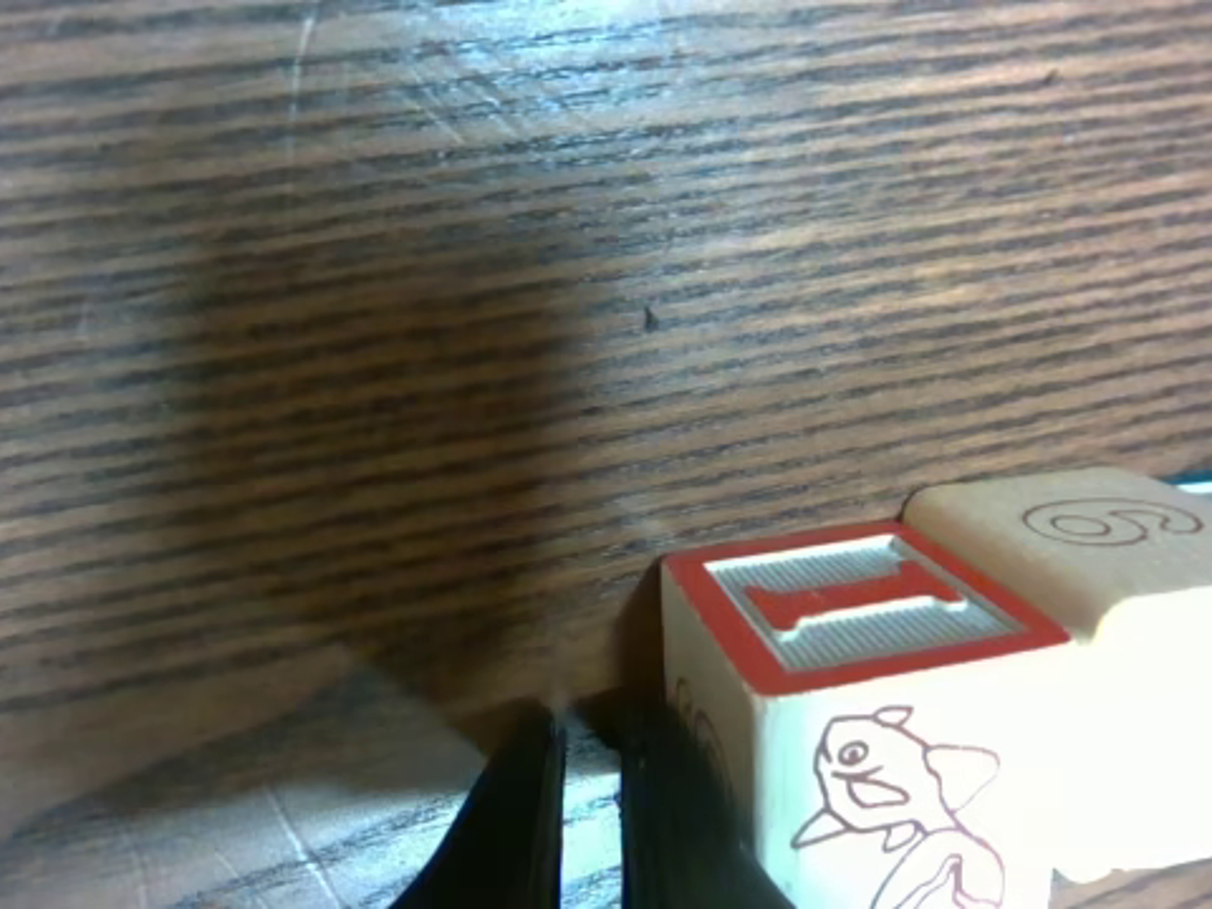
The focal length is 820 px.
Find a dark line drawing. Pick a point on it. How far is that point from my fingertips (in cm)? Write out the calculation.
Where the fingertips would meet: at (573, 746), depth ≈ 9.5 cm
Dark line drawing: at (1087, 521), depth ≈ 8.5 cm
Forward = object depth − fingertip depth = 8.5 − 9.5 = -1.0 cm
Right of the fingertips ≈ 5.4 cm
Down from the fingertips ≈ -2.7 cm
Distance = √(forward² + right² + down²) = √((-1.0)² + 5.4² + (-2.7)²) = 6.1 cm
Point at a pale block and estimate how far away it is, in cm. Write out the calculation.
Location: (862, 665)
Opposite edges: (683, 715), (1059, 715)
Span in pixels = 1059 − 683 = 376 px
True span ≈ 3.4 cm
Depth = focal length × true span ÷ span in pixels = 820 × 3.4 ÷ 376 = 7.4 cm
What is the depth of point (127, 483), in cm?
8.0
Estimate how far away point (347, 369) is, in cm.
8.1
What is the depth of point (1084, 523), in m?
0.085
